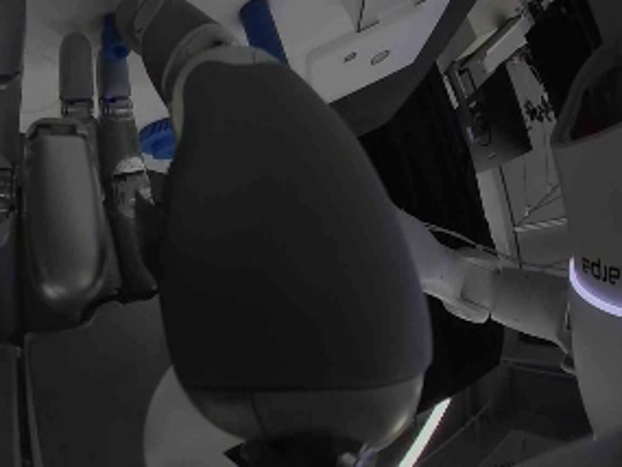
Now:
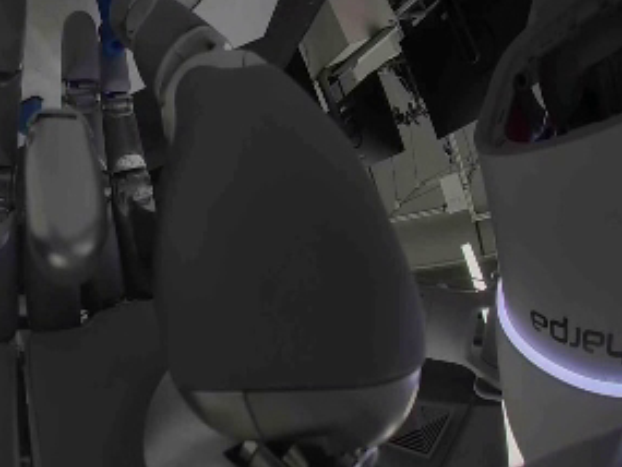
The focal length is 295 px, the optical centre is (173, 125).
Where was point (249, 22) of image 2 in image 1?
[406, 58]
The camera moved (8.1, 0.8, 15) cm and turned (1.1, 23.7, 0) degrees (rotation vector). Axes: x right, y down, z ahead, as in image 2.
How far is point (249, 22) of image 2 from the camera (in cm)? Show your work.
Match in image 1: (406, 58)
Lens distortion: too large to triangulate
Estimated depth ≈ 22.9 cm
